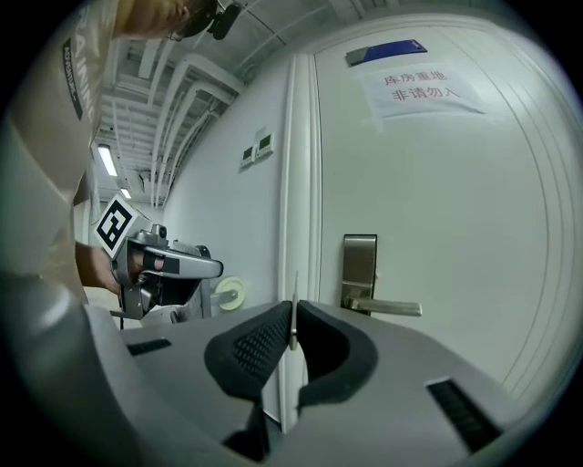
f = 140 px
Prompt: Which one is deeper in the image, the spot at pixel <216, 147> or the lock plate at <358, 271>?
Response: spot at pixel <216, 147>

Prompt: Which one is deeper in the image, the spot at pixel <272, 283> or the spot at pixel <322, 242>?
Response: spot at pixel <272, 283>

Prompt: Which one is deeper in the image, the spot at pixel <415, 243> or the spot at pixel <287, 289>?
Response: spot at pixel <287, 289>

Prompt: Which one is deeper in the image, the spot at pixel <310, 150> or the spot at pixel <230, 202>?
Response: spot at pixel <230, 202>

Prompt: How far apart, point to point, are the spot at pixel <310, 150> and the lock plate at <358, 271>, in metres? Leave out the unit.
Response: 0.343

